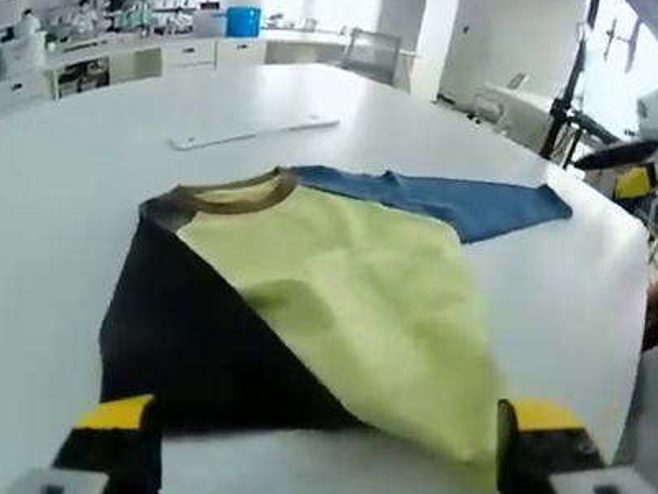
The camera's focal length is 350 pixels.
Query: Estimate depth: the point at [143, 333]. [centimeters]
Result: 18.1
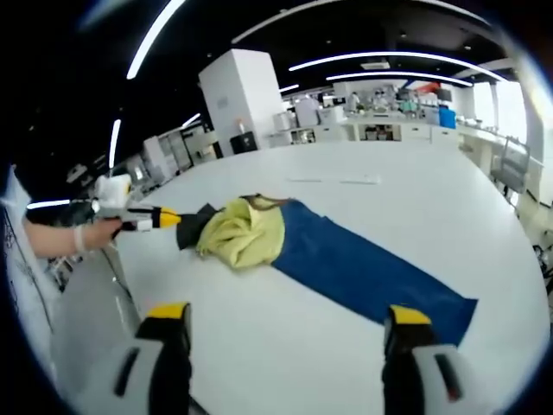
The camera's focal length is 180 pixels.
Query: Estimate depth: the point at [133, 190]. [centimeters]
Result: 367.0
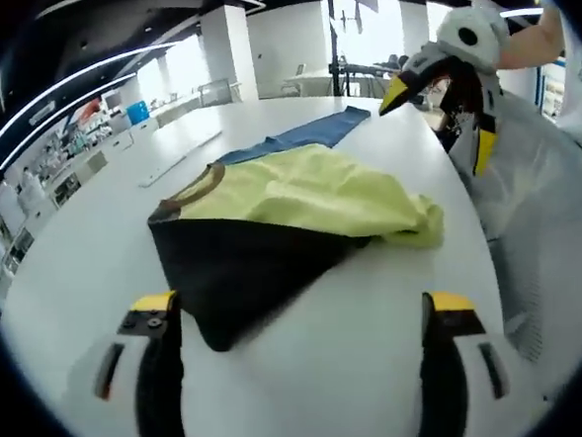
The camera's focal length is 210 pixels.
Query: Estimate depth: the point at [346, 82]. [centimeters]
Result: 162.7
